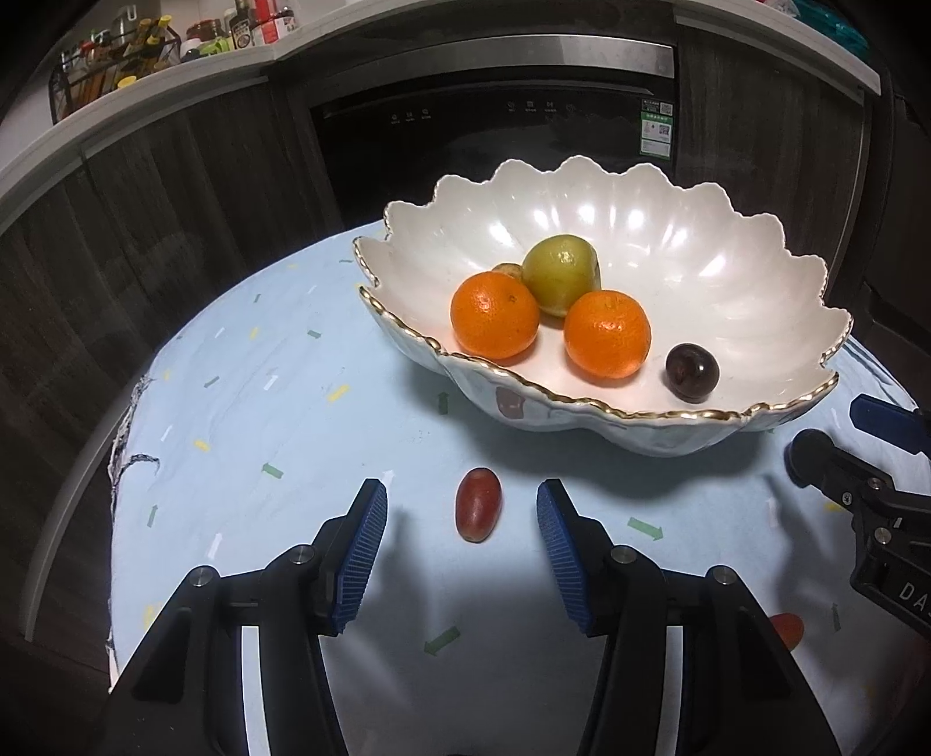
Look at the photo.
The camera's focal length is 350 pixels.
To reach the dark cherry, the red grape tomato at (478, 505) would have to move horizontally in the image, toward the right.
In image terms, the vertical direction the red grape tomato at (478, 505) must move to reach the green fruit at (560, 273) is up.
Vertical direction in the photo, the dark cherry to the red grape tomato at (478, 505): down.
